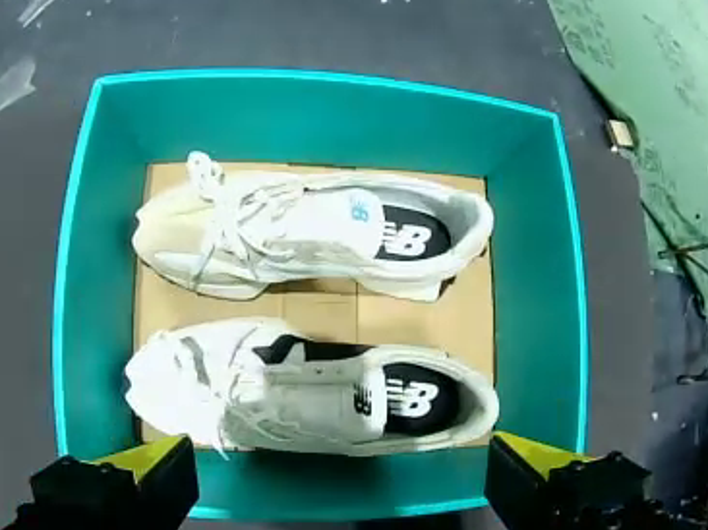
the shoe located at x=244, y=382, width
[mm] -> Approx. 80 millimeters
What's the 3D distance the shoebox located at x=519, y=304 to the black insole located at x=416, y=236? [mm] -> Approx. 115 millimeters
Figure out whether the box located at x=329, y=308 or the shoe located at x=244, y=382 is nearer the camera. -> The shoe
